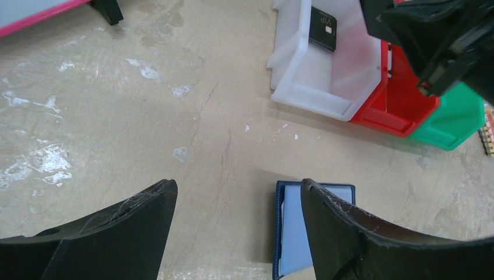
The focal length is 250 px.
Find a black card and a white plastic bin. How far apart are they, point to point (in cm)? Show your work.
Black card: pixel (323, 21), depth ≈ 36.7 cm
White plastic bin: pixel (324, 81), depth ≈ 36.4 cm
Offset in the image plane ≈ 8.9 cm
Depth offset = 36.7 - 36.4 = 0.3 cm
Distance = √(offset in the image plane² + depth offset²) = √(8.9² + 0.3²) = 8.9 cm
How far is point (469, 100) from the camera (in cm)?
41.3
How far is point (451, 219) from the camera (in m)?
0.456
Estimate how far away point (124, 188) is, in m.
0.239
